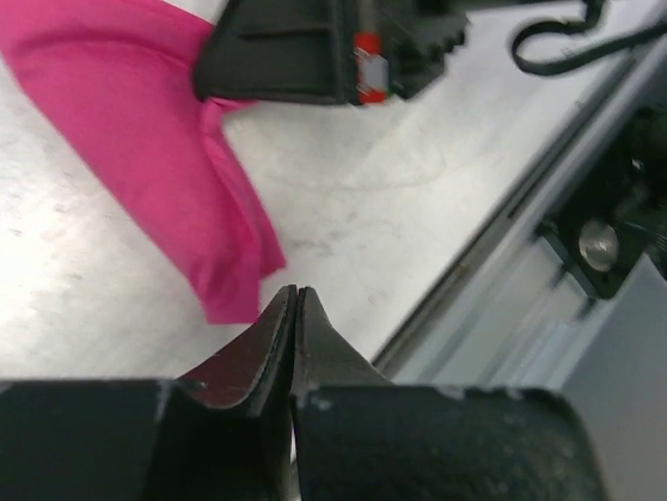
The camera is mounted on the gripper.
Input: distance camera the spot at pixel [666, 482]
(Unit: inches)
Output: Estimated at 13.0 inches.
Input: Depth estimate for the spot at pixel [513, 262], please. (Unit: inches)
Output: I'd estimate 10.7 inches.
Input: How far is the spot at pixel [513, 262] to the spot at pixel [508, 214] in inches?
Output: Looks like 1.1 inches.
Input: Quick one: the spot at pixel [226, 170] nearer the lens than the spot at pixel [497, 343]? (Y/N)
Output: Y
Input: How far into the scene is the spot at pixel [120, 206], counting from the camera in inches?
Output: It's roughly 7.4 inches from the lens.
